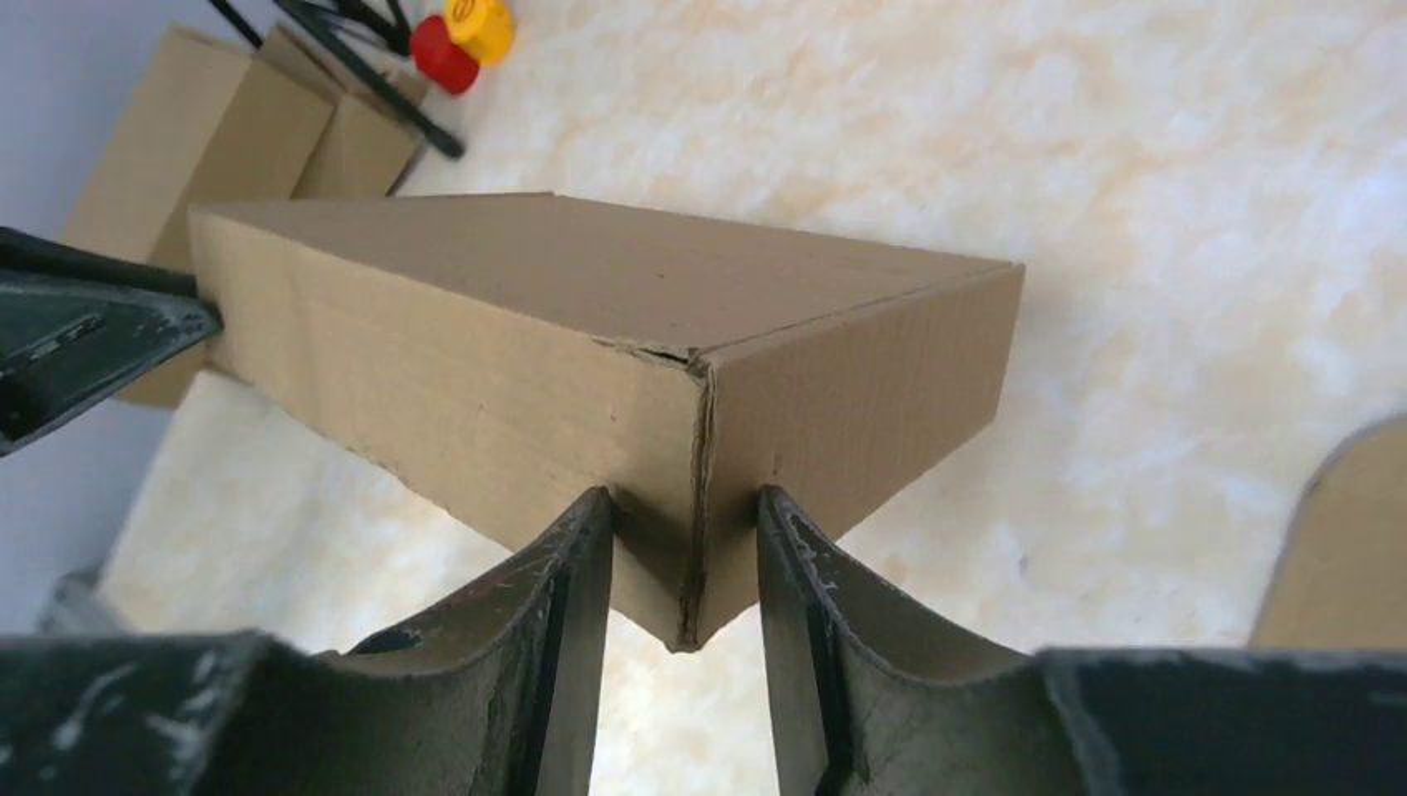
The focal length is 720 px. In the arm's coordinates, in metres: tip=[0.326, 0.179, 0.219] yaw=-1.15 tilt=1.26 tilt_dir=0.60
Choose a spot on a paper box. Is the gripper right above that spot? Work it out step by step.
Paper box: pixel (540, 347)
Where the gripper would land: (684, 501)
Offset right in the picture: about -0.021 m
Offset up in the picture: about 0.030 m
Picture right, in the arm's axes = (cos(yaw), sin(yaw)) = (cos(-1.15), sin(-1.15)) = (0.408, -0.913)
Picture up, in the arm's axes = (-sin(yaw), cos(yaw)) = (0.913, 0.408)
Move = offset right * picture right + offset up * picture up = -0.021 * (0.408, -0.913) + 0.030 * (0.913, 0.408) = (0.019, 0.031) m
Target = tip + move = (0.326, 0.179) + (0.019, 0.031) = (0.345, 0.210) m
Distance to move = sqrt(0.019^2 + 0.031^2) = 0.036 m
Lined up (within 0.02 m)? 0.036 >= 0.02, so no
